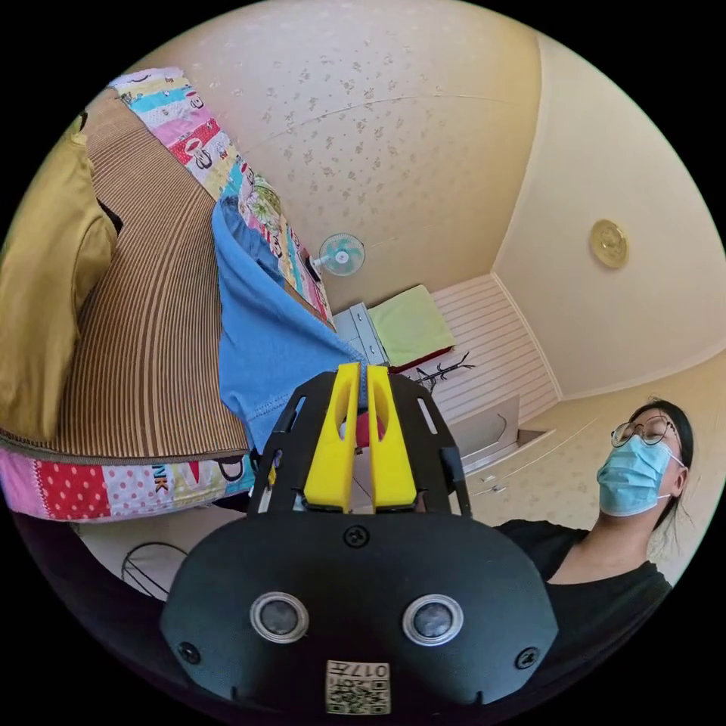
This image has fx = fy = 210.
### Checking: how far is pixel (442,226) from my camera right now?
Pixel (442,226) sits about 2292 millimeters away.

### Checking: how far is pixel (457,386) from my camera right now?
Pixel (457,386) sits about 3216 millimeters away.

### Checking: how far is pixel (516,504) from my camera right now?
Pixel (516,504) sits about 1116 millimeters away.

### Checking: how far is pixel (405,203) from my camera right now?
Pixel (405,203) sits about 1888 millimeters away.

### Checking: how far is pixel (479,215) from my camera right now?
Pixel (479,215) sits about 2167 millimeters away.

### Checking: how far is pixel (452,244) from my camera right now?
Pixel (452,244) sits about 2636 millimeters away.

